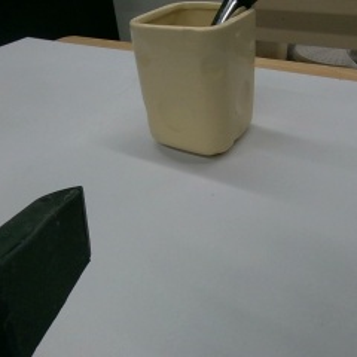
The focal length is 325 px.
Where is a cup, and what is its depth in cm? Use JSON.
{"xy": [193, 73], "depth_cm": 23.3}
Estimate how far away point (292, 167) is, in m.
0.27
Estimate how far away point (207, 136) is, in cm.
26.6
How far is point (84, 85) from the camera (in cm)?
44.1
